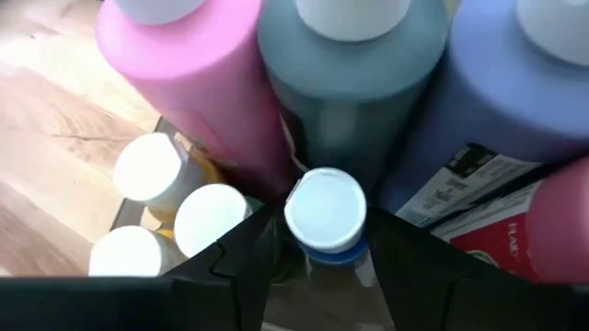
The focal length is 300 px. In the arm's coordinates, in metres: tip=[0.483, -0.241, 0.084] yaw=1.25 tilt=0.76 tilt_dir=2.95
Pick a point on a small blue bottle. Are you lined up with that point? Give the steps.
Small blue bottle: pixel (324, 213)
Spot straight below the gripper: (324, 217)
Error right in the picture: about 0.000 m
Error up in the picture: about -0.003 m
Picture right, in the arm's axes = (cos(yaw), sin(yaw)) = (cos(1.25), sin(1.25)) = (0.315, 0.949)
Picture up, in the arm's axes = (-sin(yaw), cos(yaw)) = (-0.949, 0.315)
Move = error right * picture right + error up * picture up = 0.000 * (0.315, 0.949) + (-0.003) * (-0.949, 0.315) = (0.003, -0.001) m
Goal = tip + move = (0.483, -0.241) + (0.003, -0.001) = (0.486, -0.242) m
Length of the move = sqrt(0.003^2 + (-0.001)^2) = 0.003 m
Lined up (within 0.02 m)? 0.003 < 0.02, so yes
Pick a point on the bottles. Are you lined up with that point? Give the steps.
Bottles: pixel (350, 84)
Spot straight below the gripper: (324, 217)
Error right in the picture: about 0.009 m
Error up in the picture: about 0.022 m
Picture right, in the arm's axes = (cos(yaw), sin(yaw)) = (cos(1.25), sin(1.25)) = (0.315, 0.949)
Picture up, in the arm's axes = (-sin(yaw), cos(yaw)) = (-0.949, 0.315)
Move = error right * picture right + error up * picture up = 0.009 * (0.315, 0.949) + 0.022 * (-0.949, 0.315) = (-0.018, 0.015) m
Goal = tip + move = (0.483, -0.241) + (-0.018, 0.015) = (0.465, -0.226) m
Length of the move = sqrt((-0.018)^2 + 0.015^2) = 0.023 m
Lined up (within 0.02 m)? 0.023 >= 0.02, so no
